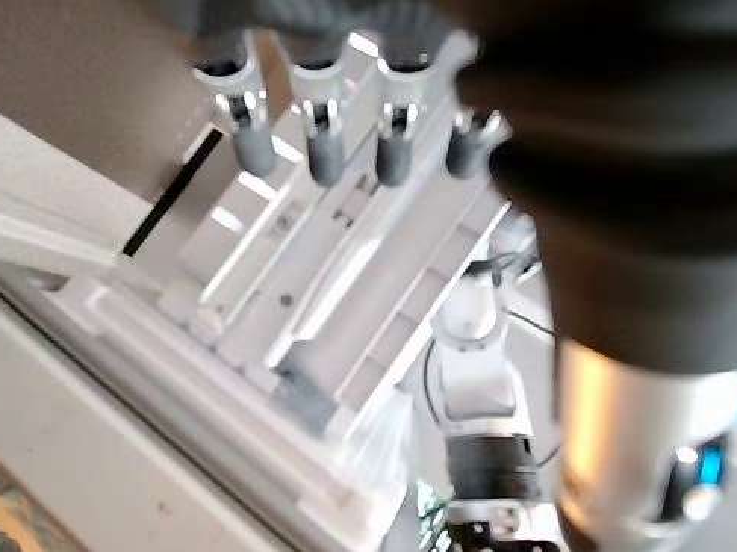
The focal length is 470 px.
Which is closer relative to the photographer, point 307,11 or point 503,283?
point 307,11

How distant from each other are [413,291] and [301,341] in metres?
0.075

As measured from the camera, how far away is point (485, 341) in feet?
1.105

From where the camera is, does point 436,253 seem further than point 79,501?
Yes

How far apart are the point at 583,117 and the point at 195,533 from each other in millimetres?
185

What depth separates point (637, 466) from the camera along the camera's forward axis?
0.273ft

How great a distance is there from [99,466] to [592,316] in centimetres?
19.0

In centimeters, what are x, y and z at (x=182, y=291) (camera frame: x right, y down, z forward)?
(-11.4, 1.0, 29.4)

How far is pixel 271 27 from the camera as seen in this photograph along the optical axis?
8.7 cm

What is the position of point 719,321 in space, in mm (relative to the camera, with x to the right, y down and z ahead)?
(45, 6, 60)

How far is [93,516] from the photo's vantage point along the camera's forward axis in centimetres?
17.6

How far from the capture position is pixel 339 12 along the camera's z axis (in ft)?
0.264

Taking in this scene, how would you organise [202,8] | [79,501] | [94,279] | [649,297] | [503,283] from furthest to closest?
[503,283], [94,279], [79,501], [202,8], [649,297]

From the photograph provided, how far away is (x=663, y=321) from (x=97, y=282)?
0.269m

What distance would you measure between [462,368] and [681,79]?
0.977 feet

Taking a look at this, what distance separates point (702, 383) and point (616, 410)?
1.4cm

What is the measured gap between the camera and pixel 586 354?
0.076m

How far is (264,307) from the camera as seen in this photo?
11.15 inches

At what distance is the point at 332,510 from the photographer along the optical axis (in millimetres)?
208

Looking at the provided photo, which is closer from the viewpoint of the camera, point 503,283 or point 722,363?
point 722,363

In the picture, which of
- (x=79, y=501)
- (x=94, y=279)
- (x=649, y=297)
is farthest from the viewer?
(x=94, y=279)

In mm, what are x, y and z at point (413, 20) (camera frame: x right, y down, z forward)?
(8, -44, 87)

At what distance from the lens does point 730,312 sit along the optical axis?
0.059m
